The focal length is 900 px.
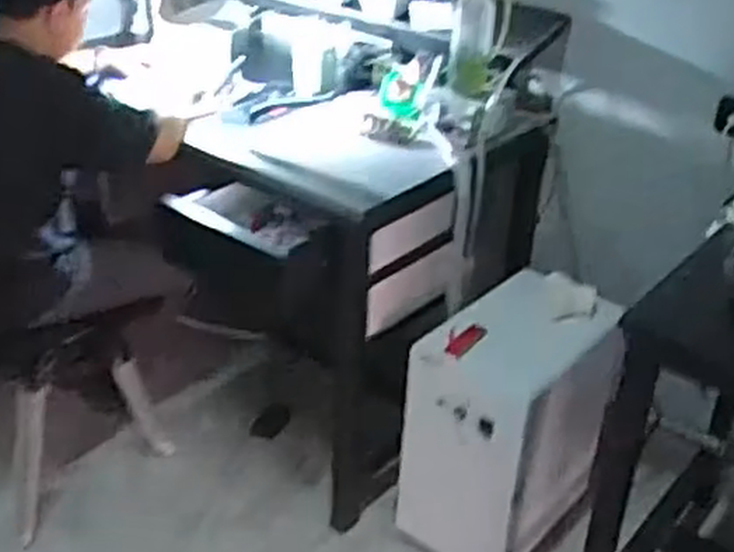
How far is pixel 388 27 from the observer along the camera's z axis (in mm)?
2019

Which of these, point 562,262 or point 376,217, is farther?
point 562,262

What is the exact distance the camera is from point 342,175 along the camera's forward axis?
183.0cm

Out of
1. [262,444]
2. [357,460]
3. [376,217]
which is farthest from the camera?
[262,444]

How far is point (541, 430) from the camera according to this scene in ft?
5.532

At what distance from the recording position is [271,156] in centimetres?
186.0

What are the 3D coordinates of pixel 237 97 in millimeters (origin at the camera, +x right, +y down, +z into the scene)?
(-292, -403, 2026)

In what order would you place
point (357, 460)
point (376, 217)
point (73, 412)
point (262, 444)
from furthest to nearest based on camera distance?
1. point (262, 444)
2. point (73, 412)
3. point (357, 460)
4. point (376, 217)

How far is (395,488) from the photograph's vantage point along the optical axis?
6.236 ft

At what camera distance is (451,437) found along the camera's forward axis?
5.734 feet

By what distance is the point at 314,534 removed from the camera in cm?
200.1

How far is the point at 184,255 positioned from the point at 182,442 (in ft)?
1.513

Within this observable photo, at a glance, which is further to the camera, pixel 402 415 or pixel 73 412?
pixel 73 412

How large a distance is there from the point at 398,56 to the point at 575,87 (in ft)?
1.328

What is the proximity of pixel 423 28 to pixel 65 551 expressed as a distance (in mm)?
1384

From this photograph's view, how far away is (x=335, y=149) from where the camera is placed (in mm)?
1853

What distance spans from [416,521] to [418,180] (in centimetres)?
72.1

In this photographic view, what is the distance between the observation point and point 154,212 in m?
2.009

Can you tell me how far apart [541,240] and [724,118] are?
538mm

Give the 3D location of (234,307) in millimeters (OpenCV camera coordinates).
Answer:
(-330, 79, 2244)

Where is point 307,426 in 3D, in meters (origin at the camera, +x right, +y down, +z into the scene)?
(-0.148, 0.374, 2.239)

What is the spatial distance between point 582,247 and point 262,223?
31.38 inches

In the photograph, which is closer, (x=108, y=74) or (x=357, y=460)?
(x=357, y=460)
